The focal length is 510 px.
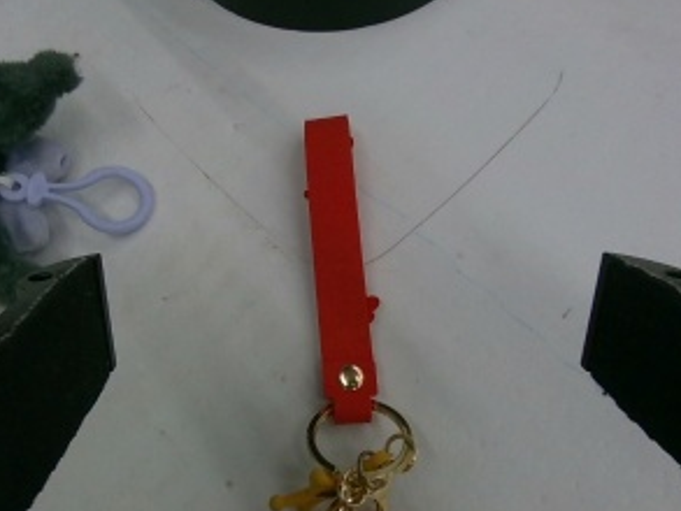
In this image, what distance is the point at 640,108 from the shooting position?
201mm

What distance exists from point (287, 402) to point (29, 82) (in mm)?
139

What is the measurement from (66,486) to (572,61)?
23.9 centimetres

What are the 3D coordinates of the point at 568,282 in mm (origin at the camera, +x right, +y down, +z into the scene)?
(74, 9, 173)

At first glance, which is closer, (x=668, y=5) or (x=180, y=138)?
(x=180, y=138)

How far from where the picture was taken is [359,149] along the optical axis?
0.637 feet

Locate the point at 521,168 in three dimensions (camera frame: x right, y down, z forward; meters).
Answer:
(0.065, -0.032, 0.191)

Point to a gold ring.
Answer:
[356,435]

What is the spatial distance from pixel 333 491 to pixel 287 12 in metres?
0.184

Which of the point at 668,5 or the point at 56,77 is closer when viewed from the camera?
the point at 56,77

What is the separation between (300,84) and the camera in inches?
8.16

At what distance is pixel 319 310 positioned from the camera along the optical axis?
16.0 cm

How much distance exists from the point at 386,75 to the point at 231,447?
0.503 ft

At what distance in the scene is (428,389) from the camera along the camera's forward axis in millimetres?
159

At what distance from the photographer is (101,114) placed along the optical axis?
0.665ft

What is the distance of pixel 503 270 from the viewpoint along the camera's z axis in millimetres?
175

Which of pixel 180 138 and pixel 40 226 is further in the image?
pixel 180 138

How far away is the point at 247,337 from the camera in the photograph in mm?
165
